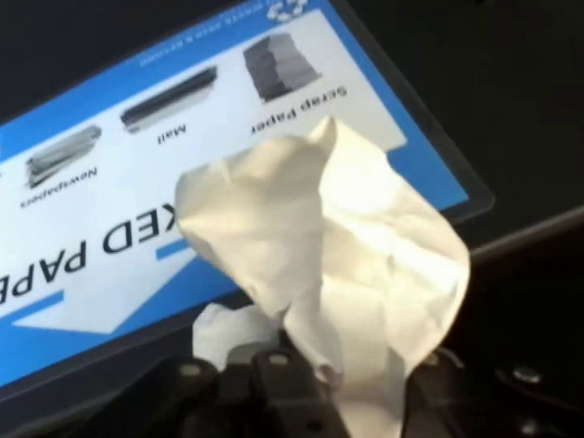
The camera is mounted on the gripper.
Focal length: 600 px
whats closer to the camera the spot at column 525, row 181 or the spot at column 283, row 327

spot at column 283, row 327

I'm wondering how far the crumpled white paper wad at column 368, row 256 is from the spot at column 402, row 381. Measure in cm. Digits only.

2.9

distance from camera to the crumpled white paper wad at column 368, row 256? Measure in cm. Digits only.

14.0

